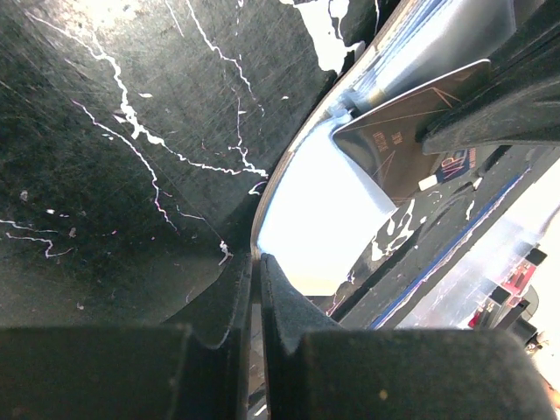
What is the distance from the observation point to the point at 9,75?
7.1 cm

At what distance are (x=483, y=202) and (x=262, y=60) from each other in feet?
1.024

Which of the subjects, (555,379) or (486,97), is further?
(555,379)

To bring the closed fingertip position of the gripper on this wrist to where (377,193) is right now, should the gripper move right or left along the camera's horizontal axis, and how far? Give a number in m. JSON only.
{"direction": "right", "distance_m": 0.057}

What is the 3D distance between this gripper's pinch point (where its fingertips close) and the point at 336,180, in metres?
0.047

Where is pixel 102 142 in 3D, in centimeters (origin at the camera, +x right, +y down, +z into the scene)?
(-4.3, -1.7, 9.0)

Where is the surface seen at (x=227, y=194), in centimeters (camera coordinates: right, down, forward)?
(-1.8, -0.5, 12.9)

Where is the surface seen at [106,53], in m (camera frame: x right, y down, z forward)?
(-0.038, -0.034, 0.080)

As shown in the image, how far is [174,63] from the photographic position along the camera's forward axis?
9.1 cm

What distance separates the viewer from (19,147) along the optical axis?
0.258 feet

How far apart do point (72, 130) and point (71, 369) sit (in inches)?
2.72

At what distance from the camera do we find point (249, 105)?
0.372 feet

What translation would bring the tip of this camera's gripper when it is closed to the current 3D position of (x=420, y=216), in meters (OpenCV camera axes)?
(0.106, -0.015, 0.114)

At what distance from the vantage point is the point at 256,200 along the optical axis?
0.461 ft

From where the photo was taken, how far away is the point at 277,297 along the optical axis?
0.316ft

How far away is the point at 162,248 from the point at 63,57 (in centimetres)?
6.5

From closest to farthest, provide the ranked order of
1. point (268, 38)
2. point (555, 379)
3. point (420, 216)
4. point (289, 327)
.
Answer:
point (289, 327) → point (268, 38) → point (420, 216) → point (555, 379)

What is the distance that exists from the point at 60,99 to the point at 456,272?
1.441 feet

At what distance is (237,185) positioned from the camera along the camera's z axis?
129 mm

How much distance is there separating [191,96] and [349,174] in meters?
0.084

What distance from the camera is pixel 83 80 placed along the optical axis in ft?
0.263

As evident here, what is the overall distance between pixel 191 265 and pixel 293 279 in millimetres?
61

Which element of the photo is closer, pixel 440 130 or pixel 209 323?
pixel 209 323

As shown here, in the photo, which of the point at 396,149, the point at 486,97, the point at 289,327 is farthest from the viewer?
the point at 396,149

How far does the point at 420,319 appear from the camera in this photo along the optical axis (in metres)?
0.446

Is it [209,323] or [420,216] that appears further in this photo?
[420,216]

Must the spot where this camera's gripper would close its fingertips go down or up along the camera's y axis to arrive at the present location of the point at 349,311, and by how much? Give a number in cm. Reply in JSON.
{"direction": "down", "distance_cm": 5.6}
